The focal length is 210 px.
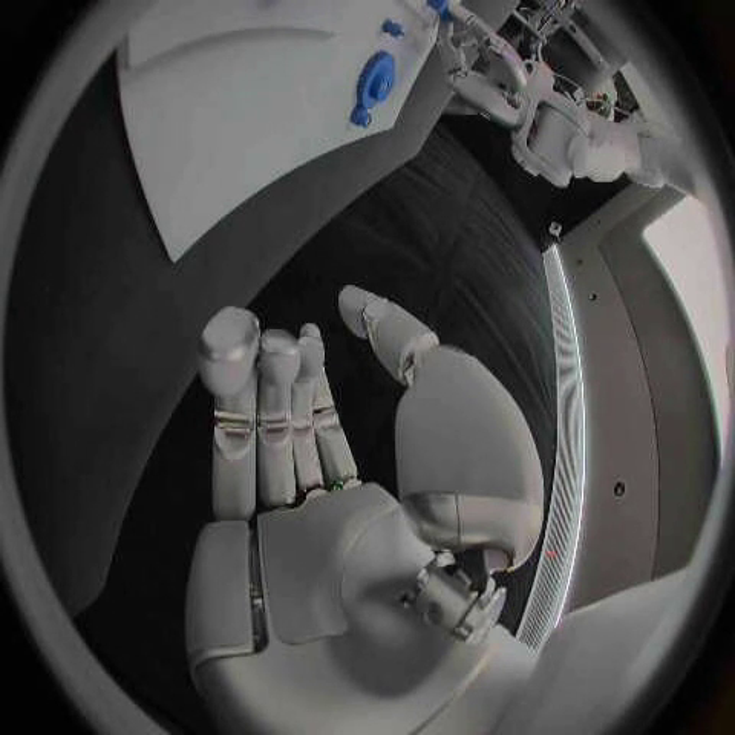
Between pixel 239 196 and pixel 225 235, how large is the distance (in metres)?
0.04

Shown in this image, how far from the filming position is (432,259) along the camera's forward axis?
975 millimetres

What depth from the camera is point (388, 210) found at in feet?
3.11

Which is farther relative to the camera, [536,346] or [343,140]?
[536,346]

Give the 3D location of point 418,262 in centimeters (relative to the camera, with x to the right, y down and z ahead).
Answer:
(27.7, -40.7, 93.8)

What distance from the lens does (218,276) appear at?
0.19 metres

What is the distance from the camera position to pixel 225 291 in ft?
0.73

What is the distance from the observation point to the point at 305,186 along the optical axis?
228mm

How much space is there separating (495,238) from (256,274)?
5.353ft

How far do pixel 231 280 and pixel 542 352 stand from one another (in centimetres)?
179.9

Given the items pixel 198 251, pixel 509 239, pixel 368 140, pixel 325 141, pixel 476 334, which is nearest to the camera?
pixel 198 251

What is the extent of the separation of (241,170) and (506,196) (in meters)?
2.27

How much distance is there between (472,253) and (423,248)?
0.40 m

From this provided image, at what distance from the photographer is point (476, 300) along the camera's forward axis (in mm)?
1024

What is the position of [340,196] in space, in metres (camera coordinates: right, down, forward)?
(-0.040, -0.257, 0.340)

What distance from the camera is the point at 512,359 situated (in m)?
1.04

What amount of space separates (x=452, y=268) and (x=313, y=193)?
37.95 inches

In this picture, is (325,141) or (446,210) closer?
(325,141)

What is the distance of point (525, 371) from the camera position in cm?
107.0

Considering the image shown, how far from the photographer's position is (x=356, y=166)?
29.8 cm

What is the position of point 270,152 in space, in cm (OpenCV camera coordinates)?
(-8.2, -15.5, 13.7)

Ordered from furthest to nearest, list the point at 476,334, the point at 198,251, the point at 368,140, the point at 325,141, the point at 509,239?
the point at 509,239 → the point at 476,334 → the point at 368,140 → the point at 325,141 → the point at 198,251
